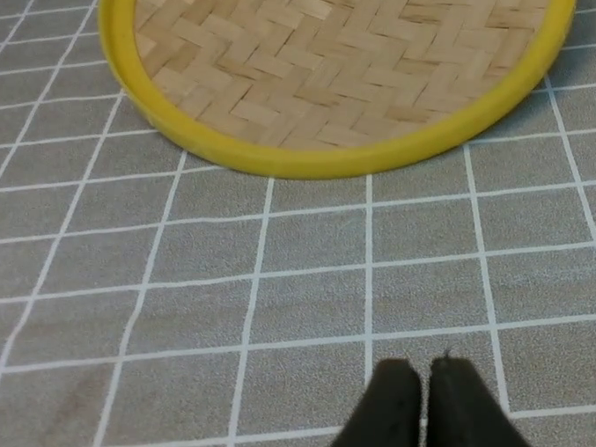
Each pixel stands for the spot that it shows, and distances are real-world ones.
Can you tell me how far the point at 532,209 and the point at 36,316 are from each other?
8.44 inches

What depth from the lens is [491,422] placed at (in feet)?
0.300

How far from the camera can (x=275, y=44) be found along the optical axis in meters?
0.453

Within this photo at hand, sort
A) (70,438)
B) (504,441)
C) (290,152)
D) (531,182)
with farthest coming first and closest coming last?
(290,152) > (531,182) > (70,438) > (504,441)

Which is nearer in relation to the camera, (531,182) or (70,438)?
(70,438)

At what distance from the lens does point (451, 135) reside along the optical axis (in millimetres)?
374

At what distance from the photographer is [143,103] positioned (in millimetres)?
419

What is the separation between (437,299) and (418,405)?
0.216 m

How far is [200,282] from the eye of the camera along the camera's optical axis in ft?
1.137

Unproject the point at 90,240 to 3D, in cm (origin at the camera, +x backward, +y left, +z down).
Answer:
(-38.1, 9.4, 0.8)

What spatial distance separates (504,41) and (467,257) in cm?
14.2

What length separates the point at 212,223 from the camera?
0.374 m

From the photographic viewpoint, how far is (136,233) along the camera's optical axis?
37.9cm

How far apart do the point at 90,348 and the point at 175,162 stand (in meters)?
0.121

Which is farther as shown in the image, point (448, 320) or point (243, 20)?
point (243, 20)

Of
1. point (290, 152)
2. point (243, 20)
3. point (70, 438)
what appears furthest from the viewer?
point (243, 20)

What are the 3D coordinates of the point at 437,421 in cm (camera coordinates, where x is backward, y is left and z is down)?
(-9.7, -1.7, 2.5)

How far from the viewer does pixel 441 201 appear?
0.354m

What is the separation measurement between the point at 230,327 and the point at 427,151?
0.128 m

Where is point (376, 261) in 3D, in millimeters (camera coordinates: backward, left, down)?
(-334, -33, 16)

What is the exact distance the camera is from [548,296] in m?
0.300

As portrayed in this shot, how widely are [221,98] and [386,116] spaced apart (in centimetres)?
9.1

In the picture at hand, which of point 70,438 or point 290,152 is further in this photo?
point 290,152
